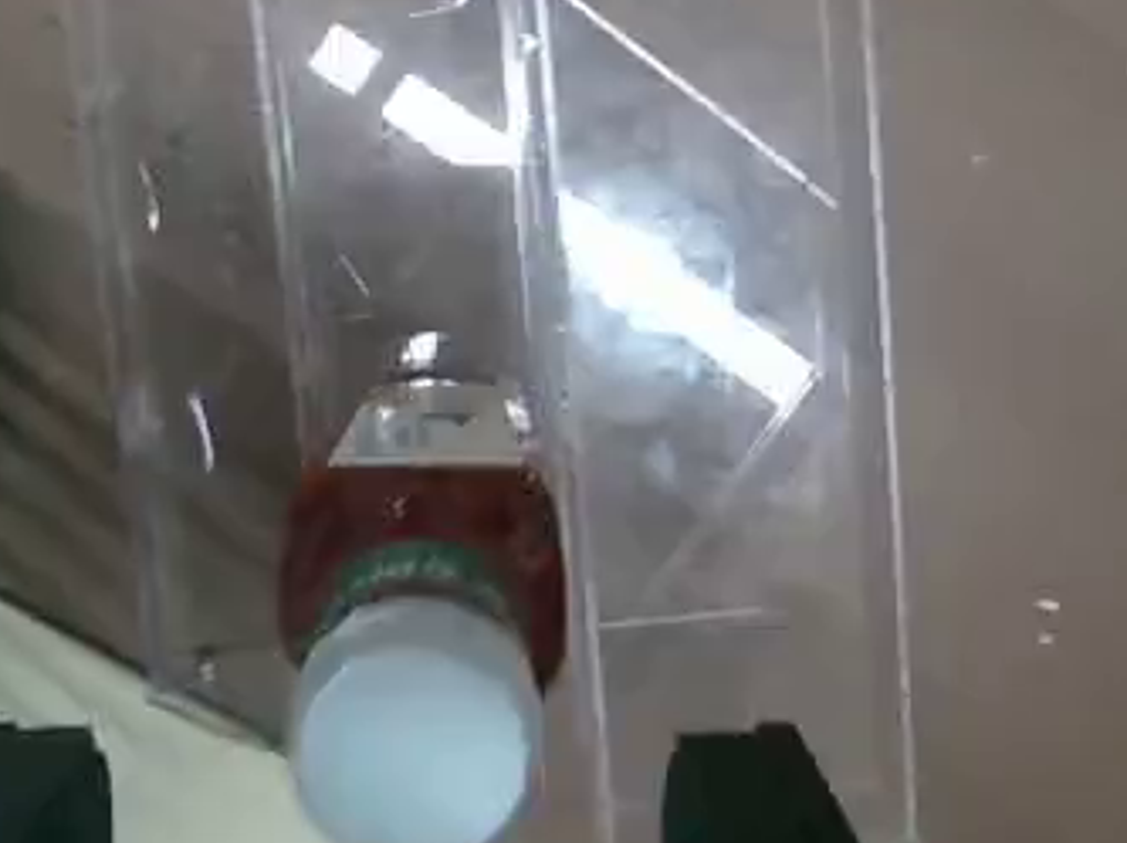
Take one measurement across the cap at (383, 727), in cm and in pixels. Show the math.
Real size ≈ 3.9 cm
Opposite edges: (291, 714), (536, 749)
Apparent size = √((536 − 291)² + (749 − 714)²) = 247 px
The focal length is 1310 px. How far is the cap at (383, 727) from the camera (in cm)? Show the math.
Distance from the camera = focal length × real size / apparent size = 1310 × 3.9 / 247 = 20.7 cm
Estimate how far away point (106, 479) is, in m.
0.483
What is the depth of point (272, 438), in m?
0.481
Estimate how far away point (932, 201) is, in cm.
47.4
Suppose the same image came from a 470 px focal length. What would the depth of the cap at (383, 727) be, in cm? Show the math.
Distance from the camera = focal length × real size / apparent size = 470 × 3.9 / 247 = 7.4 cm
